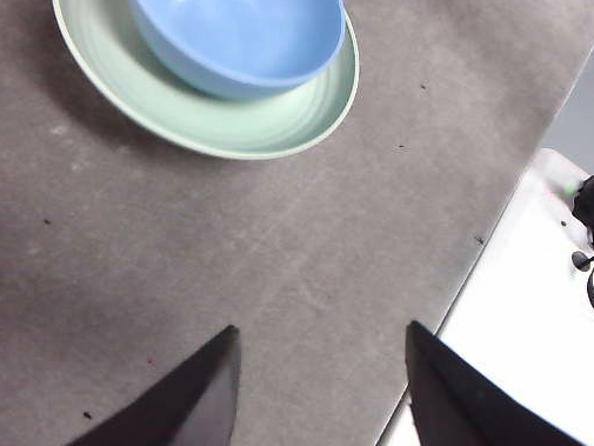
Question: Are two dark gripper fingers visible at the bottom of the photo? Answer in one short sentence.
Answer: Yes, two dark gripper fingers show at the bottom edge.

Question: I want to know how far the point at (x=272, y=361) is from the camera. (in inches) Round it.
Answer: Approx. 14 in

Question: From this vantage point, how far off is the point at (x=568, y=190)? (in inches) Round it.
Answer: Approx. 20 in

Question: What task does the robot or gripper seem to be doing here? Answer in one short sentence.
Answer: It seems to be stacking or handling dishes on a table.

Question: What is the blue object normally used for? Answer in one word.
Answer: Eating

